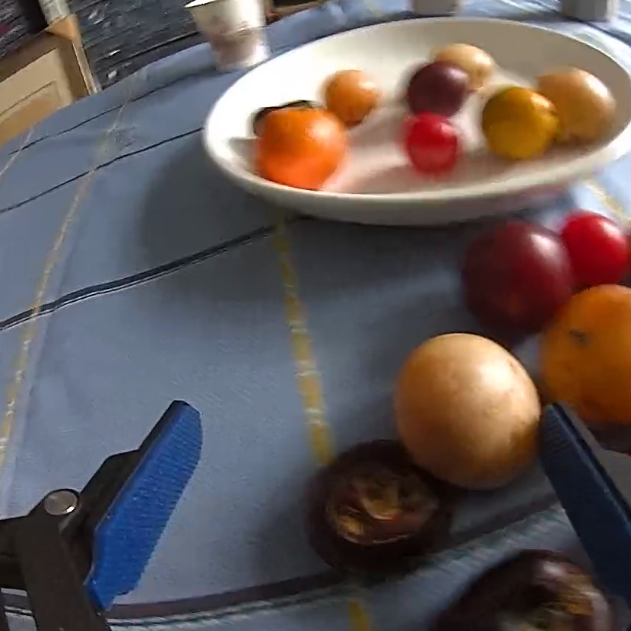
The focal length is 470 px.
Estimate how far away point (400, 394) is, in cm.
12.0
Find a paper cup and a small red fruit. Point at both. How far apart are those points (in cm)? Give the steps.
Paper cup: pixel (227, 17), depth ≈ 39.6 cm
Small red fruit: pixel (430, 141), depth ≈ 21.0 cm
Difference across the image ≈ 25.8 cm
Depth difference = 39.6 - 21.0 = 18.6 cm
Distance = sqrt(difference across the image^2 + depth difference^2) = sqrt(25.8^2 + 18.6^2) = 31.8 cm
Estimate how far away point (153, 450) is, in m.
0.089
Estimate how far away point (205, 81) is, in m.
0.435
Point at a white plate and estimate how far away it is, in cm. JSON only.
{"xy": [375, 179], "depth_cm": 23.2}
